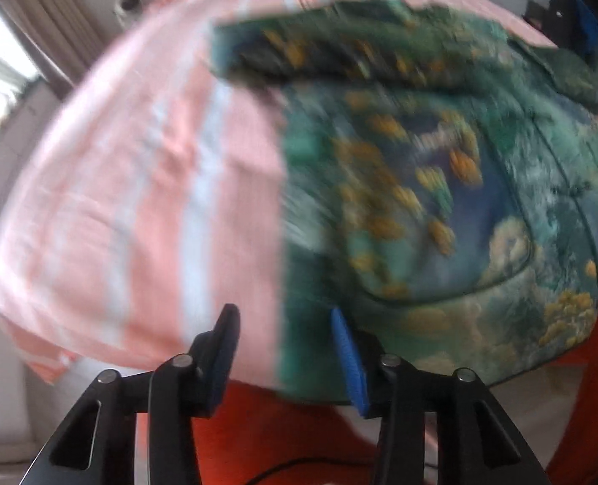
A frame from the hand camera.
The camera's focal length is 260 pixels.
Estimate the distance that separates point (248, 221) and point (264, 127). Use meters. Reply in plain English.
Straight line: 0.087 m.
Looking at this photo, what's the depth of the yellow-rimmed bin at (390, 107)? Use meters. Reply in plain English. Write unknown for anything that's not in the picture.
unknown
